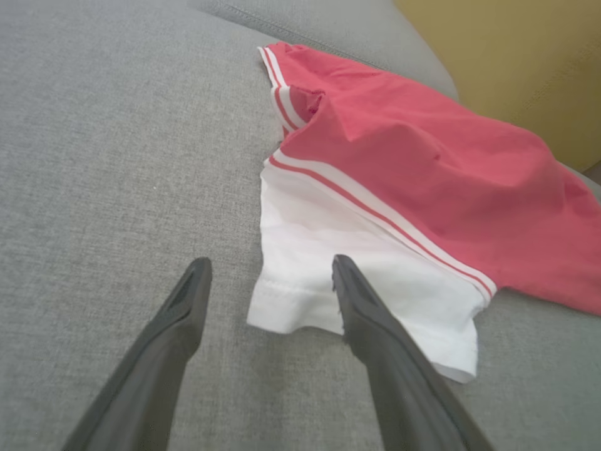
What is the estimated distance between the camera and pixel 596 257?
0.270 m

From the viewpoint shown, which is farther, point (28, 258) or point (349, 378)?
point (349, 378)

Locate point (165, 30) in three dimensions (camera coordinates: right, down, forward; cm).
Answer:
(-11.1, -16.1, 24.4)

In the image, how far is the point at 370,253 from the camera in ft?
0.530

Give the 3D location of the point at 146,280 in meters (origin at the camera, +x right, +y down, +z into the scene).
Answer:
(-0.063, 0.023, 0.118)

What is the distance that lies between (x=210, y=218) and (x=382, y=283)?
9.0cm

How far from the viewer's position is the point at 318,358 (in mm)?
132

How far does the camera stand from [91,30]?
0.203m

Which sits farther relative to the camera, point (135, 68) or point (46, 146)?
point (135, 68)

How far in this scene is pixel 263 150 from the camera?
19.1 centimetres

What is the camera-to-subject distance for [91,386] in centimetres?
9.3

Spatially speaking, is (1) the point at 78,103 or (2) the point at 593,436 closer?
(1) the point at 78,103

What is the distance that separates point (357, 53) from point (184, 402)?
1.931 ft

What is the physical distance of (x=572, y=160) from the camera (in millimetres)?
697

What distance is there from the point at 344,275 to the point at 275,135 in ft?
0.443

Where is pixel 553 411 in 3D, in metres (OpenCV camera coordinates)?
(0.143, 0.105, 0.173)

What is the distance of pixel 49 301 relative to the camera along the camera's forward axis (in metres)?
0.100

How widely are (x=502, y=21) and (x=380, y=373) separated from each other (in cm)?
85.1

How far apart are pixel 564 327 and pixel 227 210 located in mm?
240

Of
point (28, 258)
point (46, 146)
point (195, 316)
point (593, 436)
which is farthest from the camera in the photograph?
point (593, 436)

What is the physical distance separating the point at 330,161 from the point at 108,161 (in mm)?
113

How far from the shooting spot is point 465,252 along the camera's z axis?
19.9cm

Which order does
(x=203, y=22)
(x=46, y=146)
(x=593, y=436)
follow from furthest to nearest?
(x=203, y=22) → (x=593, y=436) → (x=46, y=146)
